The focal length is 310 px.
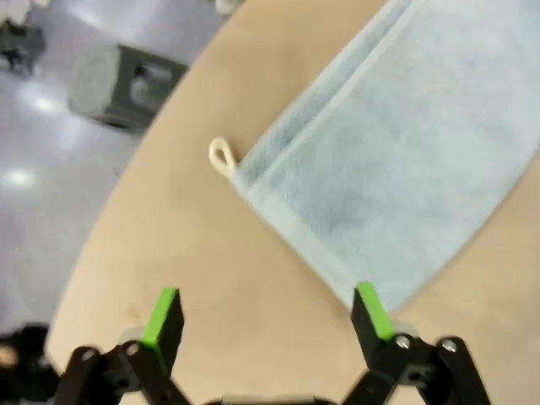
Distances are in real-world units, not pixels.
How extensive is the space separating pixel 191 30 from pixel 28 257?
5.990 feet

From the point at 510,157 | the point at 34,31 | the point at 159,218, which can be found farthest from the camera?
the point at 34,31

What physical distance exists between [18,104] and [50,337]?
7.267ft

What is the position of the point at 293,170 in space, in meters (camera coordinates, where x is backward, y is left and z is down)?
(-0.244, -0.019, -0.029)

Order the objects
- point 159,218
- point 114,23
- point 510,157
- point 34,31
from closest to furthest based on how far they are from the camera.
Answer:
1. point 510,157
2. point 159,218
3. point 114,23
4. point 34,31

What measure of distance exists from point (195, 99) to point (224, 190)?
0.293ft

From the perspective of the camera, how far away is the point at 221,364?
0.913 ft

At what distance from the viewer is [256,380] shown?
27.0cm

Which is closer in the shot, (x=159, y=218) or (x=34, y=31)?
(x=159, y=218)

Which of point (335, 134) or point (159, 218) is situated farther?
point (159, 218)

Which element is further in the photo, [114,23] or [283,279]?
[114,23]

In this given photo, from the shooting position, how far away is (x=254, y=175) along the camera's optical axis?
0.831 ft

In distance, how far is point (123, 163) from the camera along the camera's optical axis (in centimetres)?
134.1

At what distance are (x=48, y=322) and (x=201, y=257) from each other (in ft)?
7.101

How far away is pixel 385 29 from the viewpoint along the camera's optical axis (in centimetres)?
21.3

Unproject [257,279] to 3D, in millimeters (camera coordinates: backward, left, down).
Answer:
(-260, 10, 63)

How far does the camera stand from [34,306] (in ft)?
5.556

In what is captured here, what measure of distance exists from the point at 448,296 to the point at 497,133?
0.461ft

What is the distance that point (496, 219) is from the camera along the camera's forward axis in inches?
7.91

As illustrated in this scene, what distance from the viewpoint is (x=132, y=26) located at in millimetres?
1336

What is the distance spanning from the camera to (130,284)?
30.1cm

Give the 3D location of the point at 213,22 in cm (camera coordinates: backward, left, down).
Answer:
(-121.6, 25.8, -85.1)

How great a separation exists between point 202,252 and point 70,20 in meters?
2.212
